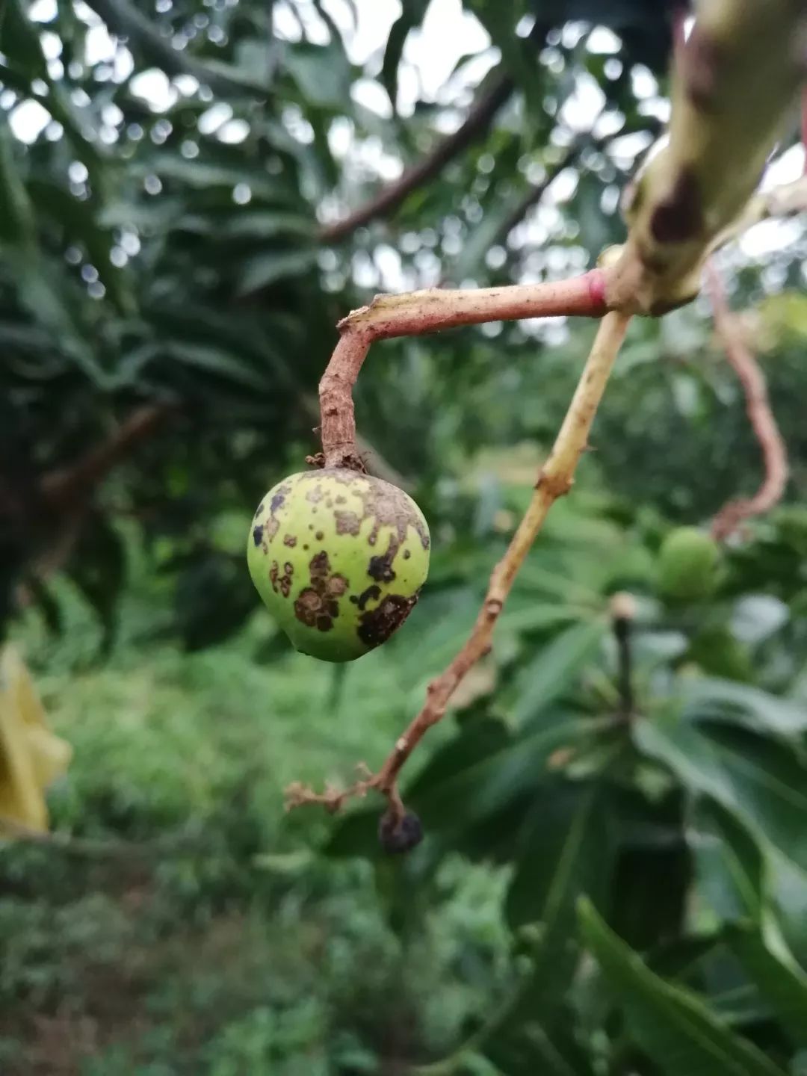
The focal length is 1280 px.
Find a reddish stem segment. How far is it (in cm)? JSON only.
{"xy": [498, 578], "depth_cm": 22.8}
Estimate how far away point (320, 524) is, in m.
0.229
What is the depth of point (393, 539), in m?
0.231
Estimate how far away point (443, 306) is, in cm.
20.2
